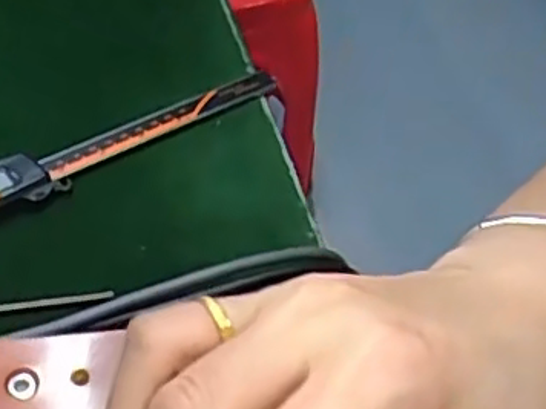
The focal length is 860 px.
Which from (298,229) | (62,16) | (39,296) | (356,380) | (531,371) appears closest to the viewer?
(356,380)

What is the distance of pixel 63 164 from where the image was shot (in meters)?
0.440

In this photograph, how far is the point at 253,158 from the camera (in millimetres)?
476

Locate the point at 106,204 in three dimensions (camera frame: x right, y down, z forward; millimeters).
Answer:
(-85, 0, 435)

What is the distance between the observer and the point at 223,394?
19.0 cm

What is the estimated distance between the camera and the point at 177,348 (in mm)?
201

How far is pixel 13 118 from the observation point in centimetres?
48.0

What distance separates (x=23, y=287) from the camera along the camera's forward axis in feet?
1.287

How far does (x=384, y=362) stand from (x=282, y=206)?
26.7cm

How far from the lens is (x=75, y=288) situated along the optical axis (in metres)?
0.399

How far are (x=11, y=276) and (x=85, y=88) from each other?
0.145 metres

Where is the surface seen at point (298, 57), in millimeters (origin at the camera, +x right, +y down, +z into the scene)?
(35, -206, 1216)

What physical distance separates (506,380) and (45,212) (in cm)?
26.7

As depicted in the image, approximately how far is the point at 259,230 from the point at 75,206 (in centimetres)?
9.4

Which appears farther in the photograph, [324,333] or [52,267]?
[52,267]

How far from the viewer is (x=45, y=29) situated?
1.680 feet

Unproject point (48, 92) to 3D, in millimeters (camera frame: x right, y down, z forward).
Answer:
(-130, -65, 489)

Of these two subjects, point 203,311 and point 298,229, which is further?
point 298,229

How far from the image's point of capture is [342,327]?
0.659ft

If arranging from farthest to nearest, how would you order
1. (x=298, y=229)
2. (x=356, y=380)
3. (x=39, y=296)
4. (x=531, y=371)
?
(x=298, y=229)
(x=39, y=296)
(x=531, y=371)
(x=356, y=380)

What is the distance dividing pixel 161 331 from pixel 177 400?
0.019 m

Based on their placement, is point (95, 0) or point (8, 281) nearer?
point (8, 281)

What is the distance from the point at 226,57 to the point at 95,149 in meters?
0.115
